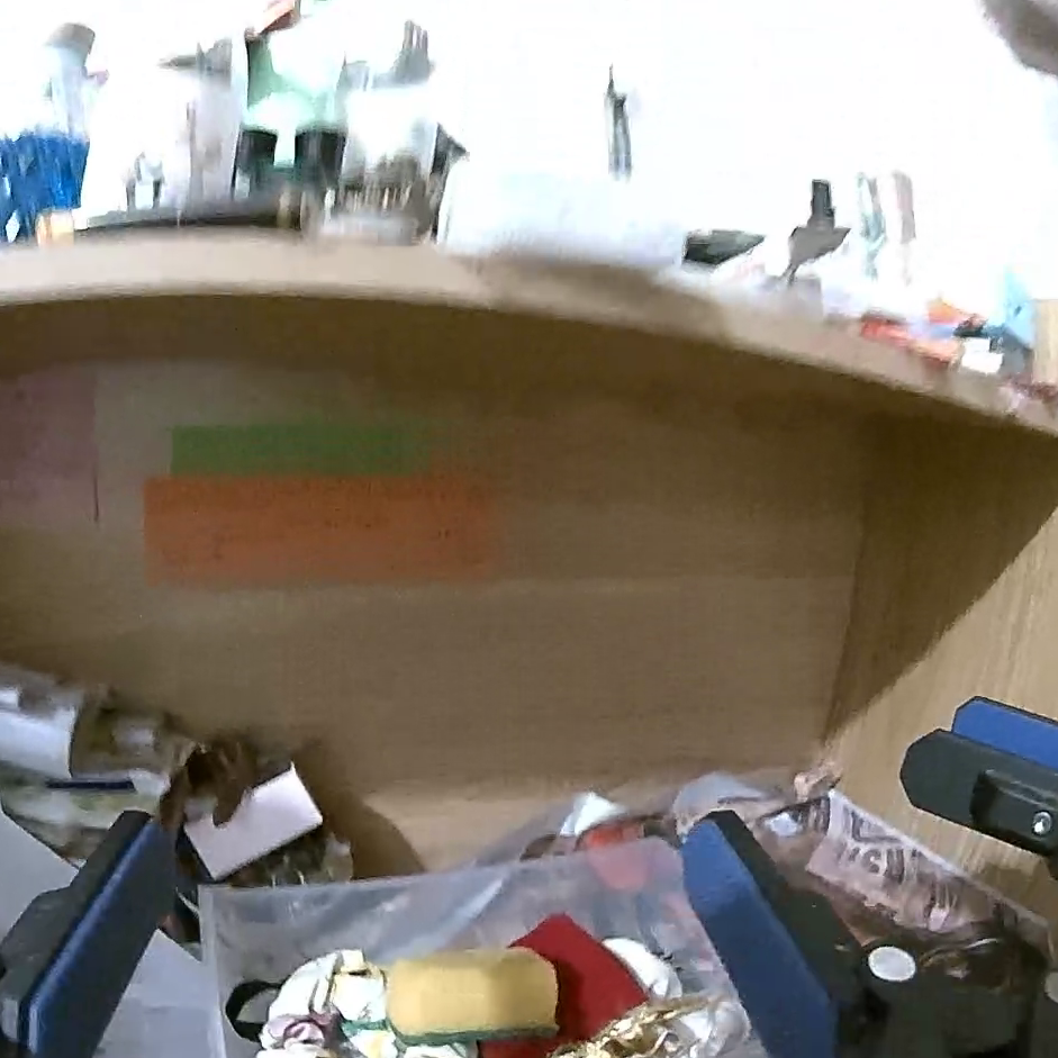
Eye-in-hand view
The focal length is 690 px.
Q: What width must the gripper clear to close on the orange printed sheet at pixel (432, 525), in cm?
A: 6.2
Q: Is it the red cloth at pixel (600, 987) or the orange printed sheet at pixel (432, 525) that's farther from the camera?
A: orange printed sheet
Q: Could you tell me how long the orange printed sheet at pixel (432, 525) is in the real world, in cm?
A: 20.8
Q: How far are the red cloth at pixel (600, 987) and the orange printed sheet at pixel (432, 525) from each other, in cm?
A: 27.0
